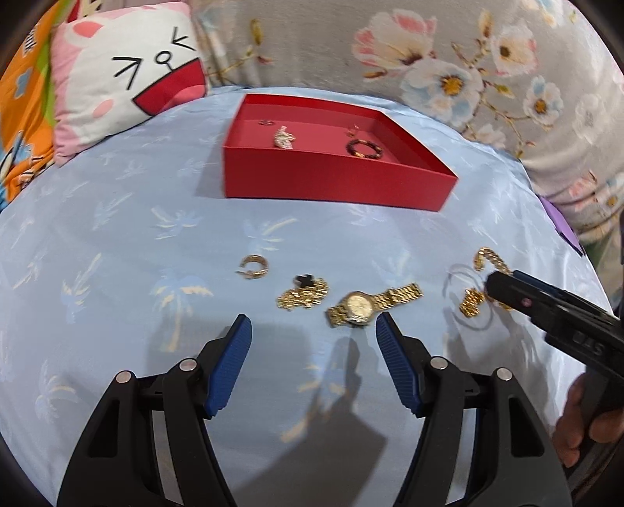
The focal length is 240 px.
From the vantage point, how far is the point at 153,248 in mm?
149

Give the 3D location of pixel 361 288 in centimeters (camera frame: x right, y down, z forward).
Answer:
(3.4, 2.4, 16.2)

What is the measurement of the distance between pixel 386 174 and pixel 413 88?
1.474 ft

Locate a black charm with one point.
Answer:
[304,280]

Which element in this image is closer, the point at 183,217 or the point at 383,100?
the point at 183,217

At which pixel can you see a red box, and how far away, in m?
(332, 183), 0.207 m

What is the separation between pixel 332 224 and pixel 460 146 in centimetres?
45.7

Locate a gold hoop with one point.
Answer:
[254,267]

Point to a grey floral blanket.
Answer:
[449,59]

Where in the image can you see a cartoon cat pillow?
(129, 78)

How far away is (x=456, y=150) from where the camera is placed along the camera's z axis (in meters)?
0.423

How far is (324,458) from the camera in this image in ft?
0.282

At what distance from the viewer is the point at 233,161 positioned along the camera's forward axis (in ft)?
0.574

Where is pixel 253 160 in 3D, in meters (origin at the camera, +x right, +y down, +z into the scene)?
(-0.047, -0.074, 0.177)

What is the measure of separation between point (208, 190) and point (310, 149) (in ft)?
0.514

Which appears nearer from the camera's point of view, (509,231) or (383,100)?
(509,231)

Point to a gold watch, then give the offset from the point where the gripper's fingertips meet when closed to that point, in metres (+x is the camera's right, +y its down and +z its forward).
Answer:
(371,304), offset (0.038, -0.002, 0.017)

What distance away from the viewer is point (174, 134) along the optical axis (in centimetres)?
28.4

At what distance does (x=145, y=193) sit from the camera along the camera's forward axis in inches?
7.36

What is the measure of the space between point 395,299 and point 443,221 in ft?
0.480

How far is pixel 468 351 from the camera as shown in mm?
138

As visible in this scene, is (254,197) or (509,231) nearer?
(254,197)

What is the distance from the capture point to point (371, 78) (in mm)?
448
